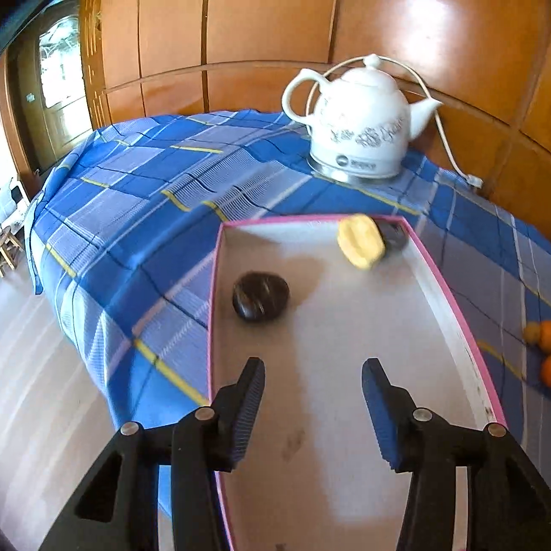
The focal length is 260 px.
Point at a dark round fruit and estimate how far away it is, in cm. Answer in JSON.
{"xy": [261, 297], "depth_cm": 18.7}
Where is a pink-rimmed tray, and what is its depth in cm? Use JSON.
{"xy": [450, 297], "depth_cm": 19.9}
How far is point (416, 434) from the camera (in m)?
0.068
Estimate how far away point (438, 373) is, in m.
0.185
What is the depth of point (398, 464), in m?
0.062
